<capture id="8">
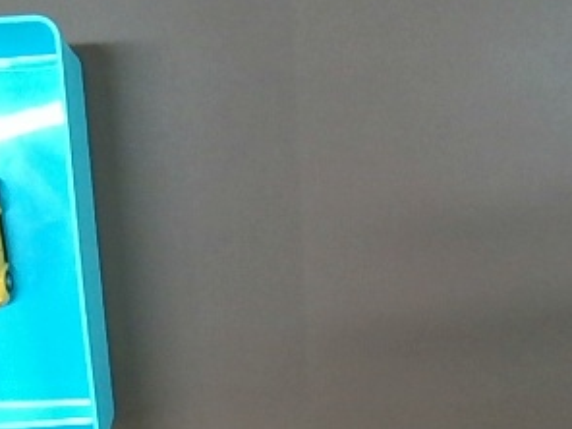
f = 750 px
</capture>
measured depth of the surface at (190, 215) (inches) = 24
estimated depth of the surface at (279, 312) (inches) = 24
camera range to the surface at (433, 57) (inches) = 24
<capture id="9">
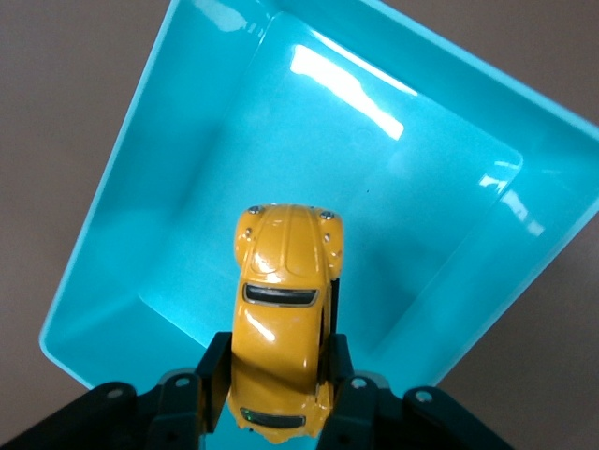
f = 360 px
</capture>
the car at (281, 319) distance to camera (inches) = 6
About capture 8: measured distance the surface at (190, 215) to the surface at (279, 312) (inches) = 4
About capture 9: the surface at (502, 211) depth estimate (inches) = 10
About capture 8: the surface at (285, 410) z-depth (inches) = 24
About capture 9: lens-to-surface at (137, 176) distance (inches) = 10
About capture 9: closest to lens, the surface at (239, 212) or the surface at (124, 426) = surface at (124, 426)
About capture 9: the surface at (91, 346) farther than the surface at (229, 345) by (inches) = 6
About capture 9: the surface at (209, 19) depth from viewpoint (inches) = 9
